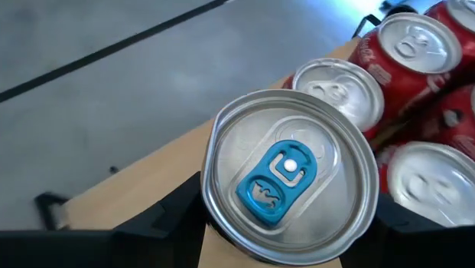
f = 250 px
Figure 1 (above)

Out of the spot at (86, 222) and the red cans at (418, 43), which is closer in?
Looks like the red cans at (418, 43).

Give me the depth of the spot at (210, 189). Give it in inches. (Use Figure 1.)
Roughly 3.0 inches from the viewpoint.

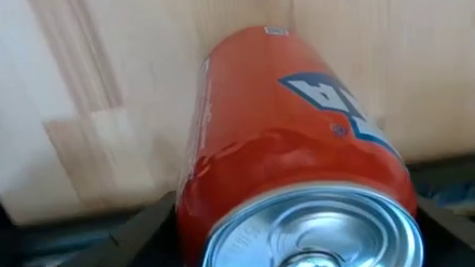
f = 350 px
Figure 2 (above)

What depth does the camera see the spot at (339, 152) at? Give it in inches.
Maybe 2.8 inches.

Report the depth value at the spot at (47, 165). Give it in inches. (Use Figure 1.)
Its depth is about 49.5 inches.

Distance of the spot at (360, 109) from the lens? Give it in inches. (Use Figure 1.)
About 5.6 inches.

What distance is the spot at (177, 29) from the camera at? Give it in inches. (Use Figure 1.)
66.2 inches from the camera.

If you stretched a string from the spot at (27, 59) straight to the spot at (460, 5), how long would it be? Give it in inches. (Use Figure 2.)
Looks like 8.6 inches.

